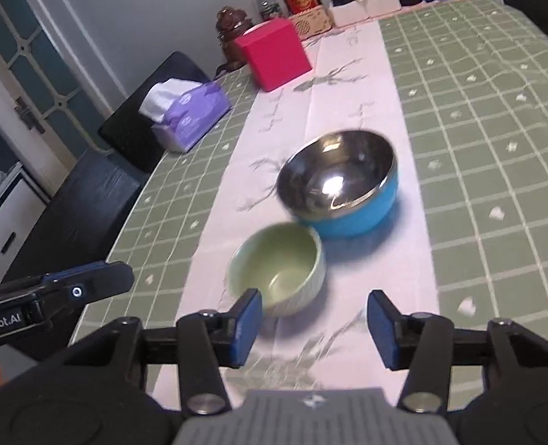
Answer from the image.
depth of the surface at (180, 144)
74.4 cm
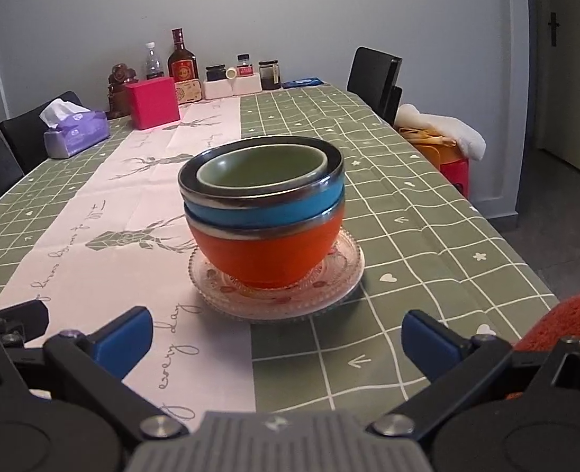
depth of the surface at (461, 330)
28.2 cm
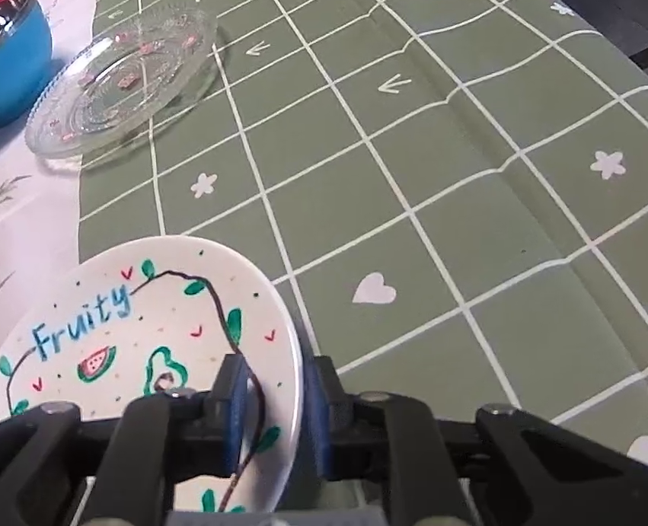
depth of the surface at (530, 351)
16.6 cm
